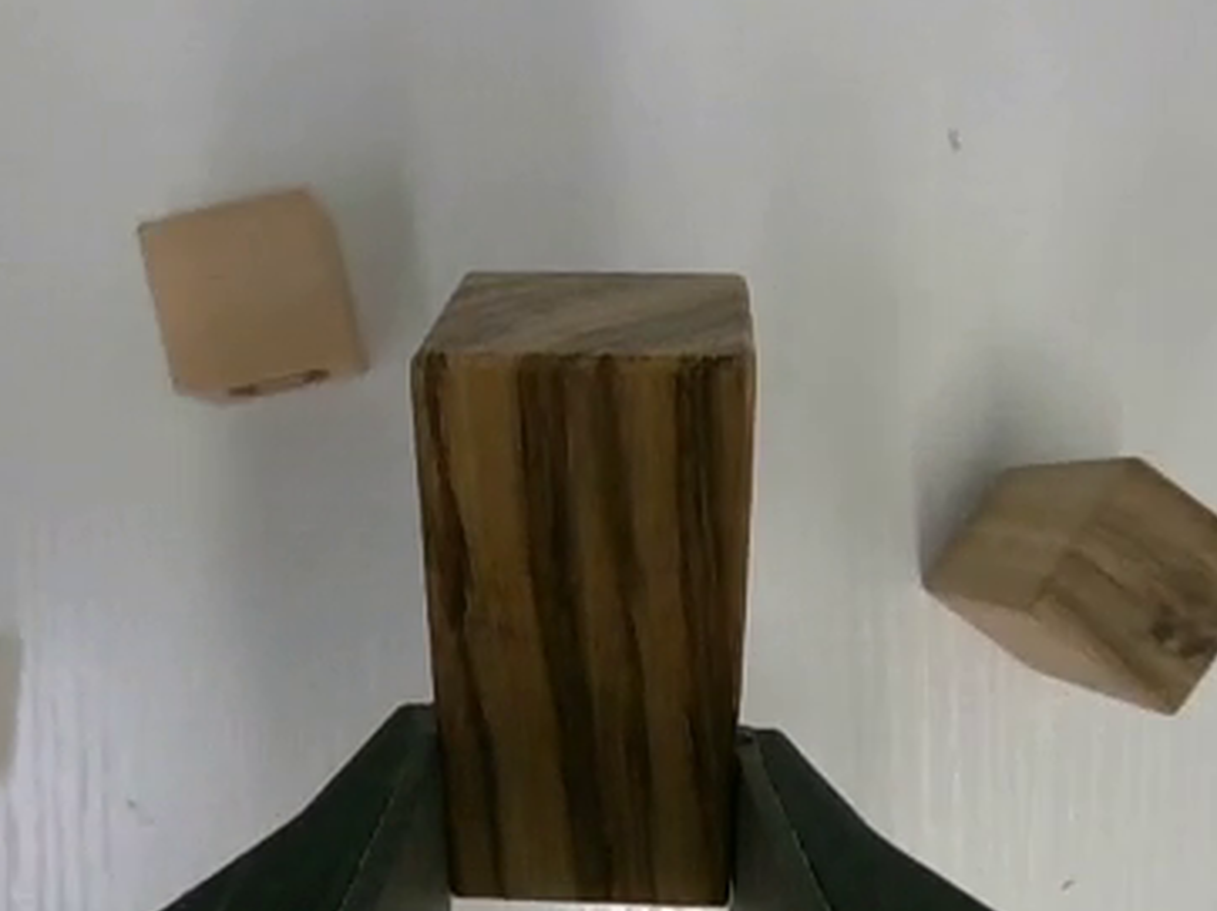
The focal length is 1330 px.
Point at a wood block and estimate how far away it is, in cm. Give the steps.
Pixel: (579, 405)
Edge pixels: (428, 589), (744, 589)
Size in pixels = 744 - 428 = 316 px
True size ≈ 2.9 cm
Distance = focal length × true size / size in pixels = 1330 × 2.9 / 316 = 12.2 cm
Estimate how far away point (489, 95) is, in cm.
25.1
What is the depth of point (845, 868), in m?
0.10
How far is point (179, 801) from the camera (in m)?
0.26
